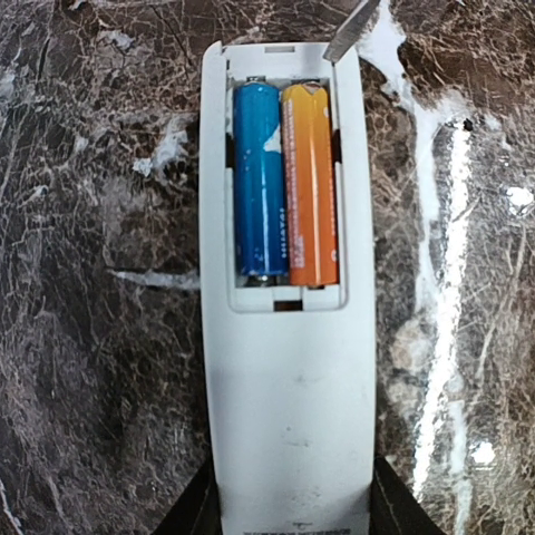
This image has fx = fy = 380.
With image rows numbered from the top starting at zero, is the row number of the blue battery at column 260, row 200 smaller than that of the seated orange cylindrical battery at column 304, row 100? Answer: no
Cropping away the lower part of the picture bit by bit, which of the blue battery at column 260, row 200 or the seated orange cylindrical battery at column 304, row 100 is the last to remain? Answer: the seated orange cylindrical battery
